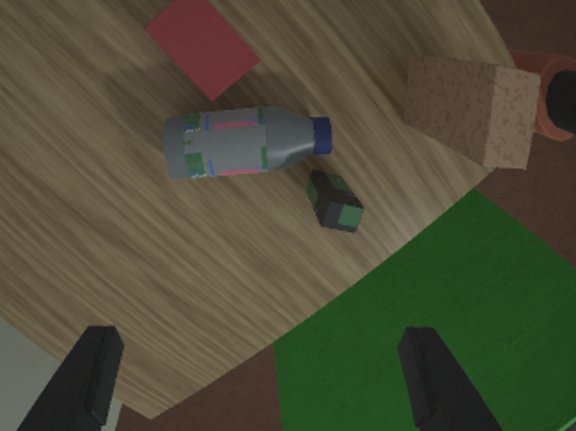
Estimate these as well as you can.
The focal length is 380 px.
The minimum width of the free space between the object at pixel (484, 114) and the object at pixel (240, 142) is 75 mm.
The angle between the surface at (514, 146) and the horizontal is 0 deg.
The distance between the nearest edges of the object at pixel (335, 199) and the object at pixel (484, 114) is 74 mm.
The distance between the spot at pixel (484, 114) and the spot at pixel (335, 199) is 120 mm.
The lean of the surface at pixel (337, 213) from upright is 88 deg.
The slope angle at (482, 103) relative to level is 88 deg.
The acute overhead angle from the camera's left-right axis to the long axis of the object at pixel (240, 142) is 2 deg.
